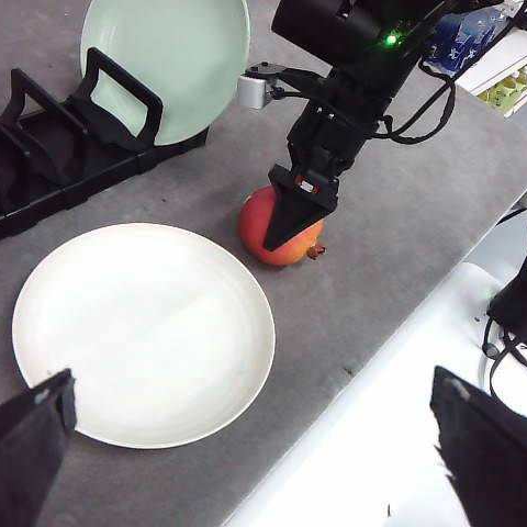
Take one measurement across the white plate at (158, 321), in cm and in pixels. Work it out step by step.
Real span ≈ 20.1 cm
Edges: (55, 250), (235, 418)
Span in the image = sqrt((235 - 55)^2 + (418 - 250)^2) = 246 px
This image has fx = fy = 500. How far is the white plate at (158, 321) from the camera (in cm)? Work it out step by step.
Depth = focal length * real span / span in the image = 500 * 20.1 / 246 = 40.9 cm
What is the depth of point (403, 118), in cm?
76.4
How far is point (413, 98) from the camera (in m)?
0.812
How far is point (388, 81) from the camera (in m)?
0.371
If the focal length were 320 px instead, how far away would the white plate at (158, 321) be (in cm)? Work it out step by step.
Depth = focal length * real span / span in the image = 320 * 20.1 / 246 = 26.1 cm
